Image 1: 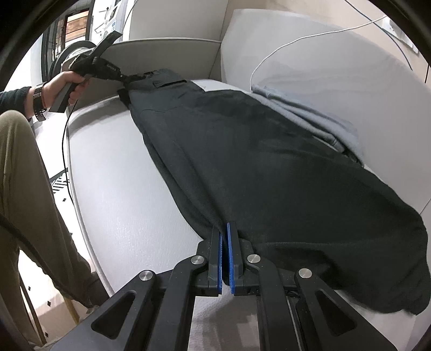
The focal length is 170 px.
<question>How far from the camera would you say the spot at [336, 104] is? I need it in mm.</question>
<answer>385mm</answer>
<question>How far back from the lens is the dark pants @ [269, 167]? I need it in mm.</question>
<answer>201mm</answer>
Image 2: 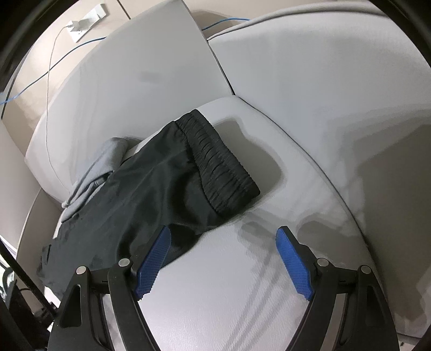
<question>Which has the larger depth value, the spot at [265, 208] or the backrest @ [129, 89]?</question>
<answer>The backrest @ [129, 89]</answer>
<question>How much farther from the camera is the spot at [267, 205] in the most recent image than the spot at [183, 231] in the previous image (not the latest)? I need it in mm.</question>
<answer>27mm</answer>
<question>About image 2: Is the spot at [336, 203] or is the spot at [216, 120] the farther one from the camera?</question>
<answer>The spot at [216, 120]</answer>
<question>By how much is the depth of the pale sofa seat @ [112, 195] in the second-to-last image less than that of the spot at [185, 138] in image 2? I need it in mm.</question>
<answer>68mm</answer>
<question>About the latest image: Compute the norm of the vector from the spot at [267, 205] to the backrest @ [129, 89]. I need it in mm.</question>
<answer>493mm</answer>
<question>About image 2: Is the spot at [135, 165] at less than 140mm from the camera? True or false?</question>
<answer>False</answer>
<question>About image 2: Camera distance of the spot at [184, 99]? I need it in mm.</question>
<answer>434mm</answer>
